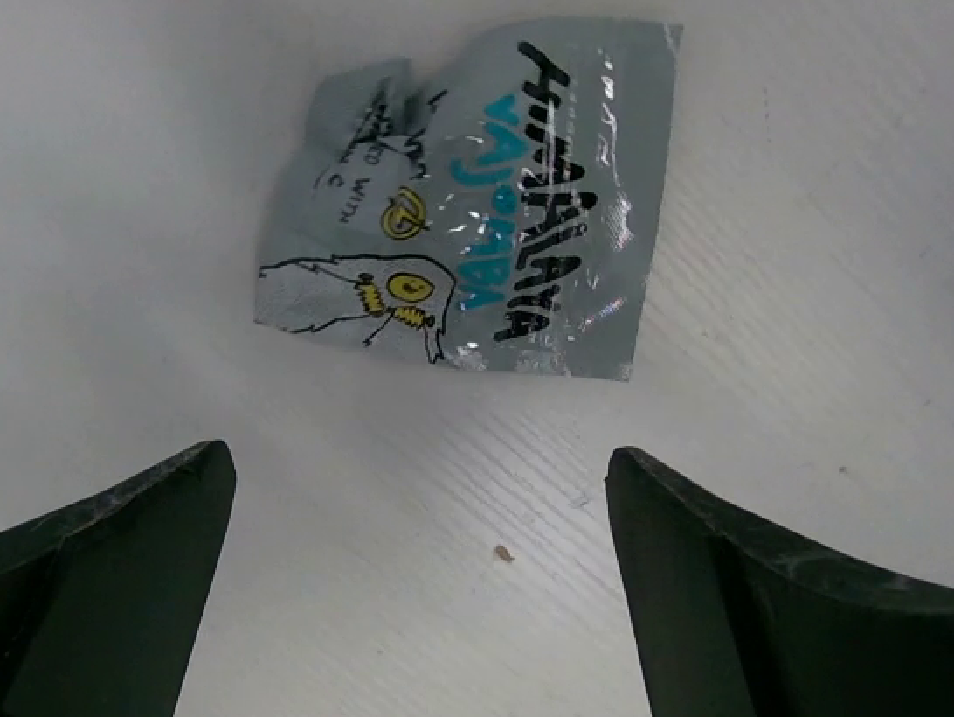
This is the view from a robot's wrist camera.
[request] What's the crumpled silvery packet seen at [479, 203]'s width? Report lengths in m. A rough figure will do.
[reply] 0.10 m wide.
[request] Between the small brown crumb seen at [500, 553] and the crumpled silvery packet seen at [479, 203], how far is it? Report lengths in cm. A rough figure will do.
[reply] Somewhere around 11 cm.
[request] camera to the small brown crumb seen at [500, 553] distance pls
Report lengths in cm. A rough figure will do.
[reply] Around 21 cm.
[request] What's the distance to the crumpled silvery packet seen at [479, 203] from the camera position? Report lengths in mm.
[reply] Maybe 166 mm.
